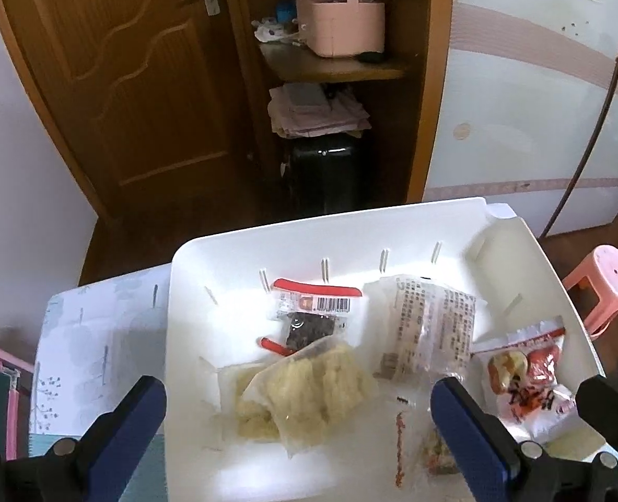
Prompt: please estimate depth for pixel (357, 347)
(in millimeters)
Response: That's 277 millimeters.

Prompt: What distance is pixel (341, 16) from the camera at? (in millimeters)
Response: Estimated at 592 millimeters.

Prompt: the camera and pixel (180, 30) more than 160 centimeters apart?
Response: no

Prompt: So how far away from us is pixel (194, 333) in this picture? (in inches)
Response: I'd estimate 9.6 inches.

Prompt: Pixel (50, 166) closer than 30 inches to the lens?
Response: no

